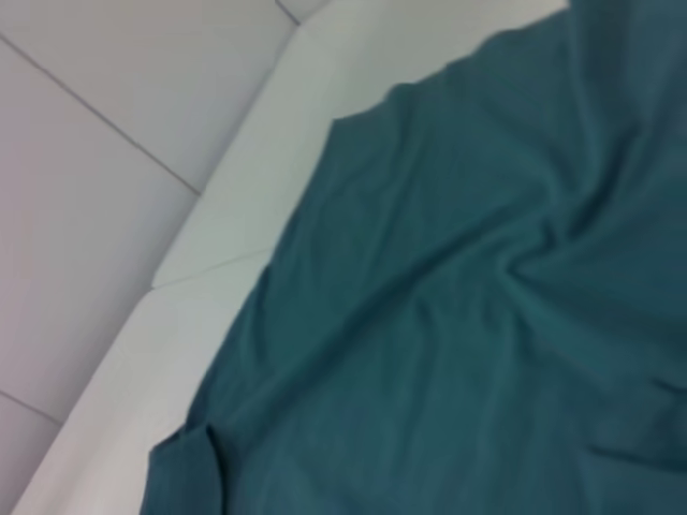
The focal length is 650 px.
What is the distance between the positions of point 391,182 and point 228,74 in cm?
65.6

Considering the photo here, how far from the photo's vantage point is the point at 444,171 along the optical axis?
20.32 inches

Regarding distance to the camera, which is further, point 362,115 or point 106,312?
point 106,312

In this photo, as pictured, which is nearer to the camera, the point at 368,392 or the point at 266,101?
the point at 368,392

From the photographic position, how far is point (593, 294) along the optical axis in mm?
332

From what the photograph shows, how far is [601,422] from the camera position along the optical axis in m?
0.29

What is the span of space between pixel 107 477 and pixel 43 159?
19.70 inches

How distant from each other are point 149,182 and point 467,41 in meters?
0.59

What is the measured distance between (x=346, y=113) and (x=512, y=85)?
28.1 centimetres

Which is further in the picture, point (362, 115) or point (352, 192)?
point (362, 115)

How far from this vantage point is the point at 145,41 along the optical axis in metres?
1.03

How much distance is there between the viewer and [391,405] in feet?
1.30

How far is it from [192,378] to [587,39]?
453 millimetres

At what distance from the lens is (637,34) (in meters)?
0.43

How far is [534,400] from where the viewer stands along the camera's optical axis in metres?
0.32

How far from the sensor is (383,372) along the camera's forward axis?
0.42 meters

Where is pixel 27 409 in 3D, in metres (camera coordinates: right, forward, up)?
(-0.441, 0.899, -0.203)

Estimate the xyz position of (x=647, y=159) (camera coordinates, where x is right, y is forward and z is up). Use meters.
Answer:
(0.163, 0.360, 0.056)

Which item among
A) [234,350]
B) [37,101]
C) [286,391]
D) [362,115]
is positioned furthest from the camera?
[37,101]

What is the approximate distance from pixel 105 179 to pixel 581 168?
78.2 cm

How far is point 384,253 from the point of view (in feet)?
1.66

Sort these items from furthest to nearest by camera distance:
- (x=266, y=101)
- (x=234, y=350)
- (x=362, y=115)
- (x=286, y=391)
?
(x=266, y=101) → (x=362, y=115) → (x=234, y=350) → (x=286, y=391)

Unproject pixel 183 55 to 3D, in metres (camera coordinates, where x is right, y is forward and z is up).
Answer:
(-0.273, 1.072, 0.338)
